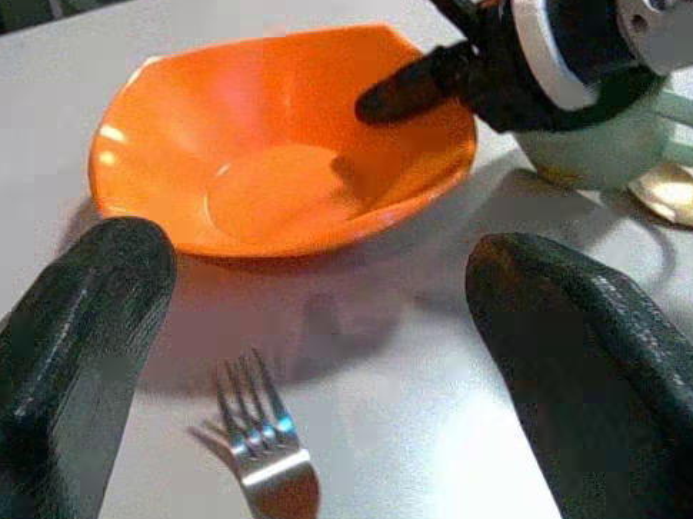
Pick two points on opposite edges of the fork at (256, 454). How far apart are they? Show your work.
Physical span ≈ 2.5 cm
Endpoints: (233, 462), (298, 440)
Span in pixels = √((298 - 233)² + (462 - 440)²) = 69 px
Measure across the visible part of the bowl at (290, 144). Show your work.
Physical span ≈ 19.4 cm
Endpoints: (88, 172), (474, 120)
Span in pixels = √((474 - 88)² + (172 - 120)²) = 389 px
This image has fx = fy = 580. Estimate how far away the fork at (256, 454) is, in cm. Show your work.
Depth = focal length × physical span / span in pixels = 580 × 2.5 / 69 = 21.0 cm
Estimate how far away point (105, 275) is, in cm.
7.6
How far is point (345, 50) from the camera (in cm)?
35.3
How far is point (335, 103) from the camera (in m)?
0.357
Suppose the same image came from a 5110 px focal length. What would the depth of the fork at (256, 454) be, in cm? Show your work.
Depth = focal length × physical span / span in pixels = 5110 × 2.5 / 69 = 185.1 cm
